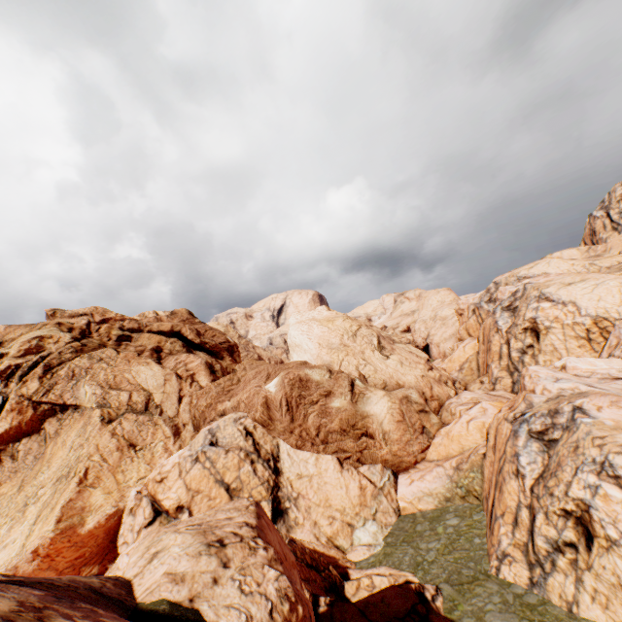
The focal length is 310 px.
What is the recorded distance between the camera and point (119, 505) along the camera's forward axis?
26328 mm

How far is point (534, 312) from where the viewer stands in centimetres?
3438

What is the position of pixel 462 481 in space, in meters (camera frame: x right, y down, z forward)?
(11.56, 13.04, 23.78)

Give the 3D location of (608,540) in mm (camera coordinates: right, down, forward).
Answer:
(11359, 8765, 11859)

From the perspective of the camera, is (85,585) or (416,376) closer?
(85,585)

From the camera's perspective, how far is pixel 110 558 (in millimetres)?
25734

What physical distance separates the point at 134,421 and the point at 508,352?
41.9m

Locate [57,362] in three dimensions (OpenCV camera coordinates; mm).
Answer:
(-26457, 5332, 32500)

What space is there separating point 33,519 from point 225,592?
29.5 m

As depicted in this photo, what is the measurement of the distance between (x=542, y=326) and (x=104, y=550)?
46.1 metres

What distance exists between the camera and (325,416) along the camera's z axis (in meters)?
29.0

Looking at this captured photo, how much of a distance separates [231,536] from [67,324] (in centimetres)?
4068

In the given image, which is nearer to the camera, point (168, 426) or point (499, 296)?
point (168, 426)

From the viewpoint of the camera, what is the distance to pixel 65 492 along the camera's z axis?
997 inches

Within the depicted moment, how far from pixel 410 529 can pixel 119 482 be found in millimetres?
24598

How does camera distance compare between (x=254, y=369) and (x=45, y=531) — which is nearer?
(x=45, y=531)

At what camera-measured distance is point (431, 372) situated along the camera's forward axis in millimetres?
38781

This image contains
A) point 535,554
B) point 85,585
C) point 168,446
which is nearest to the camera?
point 85,585

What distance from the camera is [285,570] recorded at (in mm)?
7012

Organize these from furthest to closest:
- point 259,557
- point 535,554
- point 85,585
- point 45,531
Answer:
point 45,531 > point 535,554 > point 259,557 > point 85,585

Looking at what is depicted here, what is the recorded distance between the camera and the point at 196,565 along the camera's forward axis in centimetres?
646

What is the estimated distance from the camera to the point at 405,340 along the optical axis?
77.0 metres

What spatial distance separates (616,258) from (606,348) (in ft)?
84.3
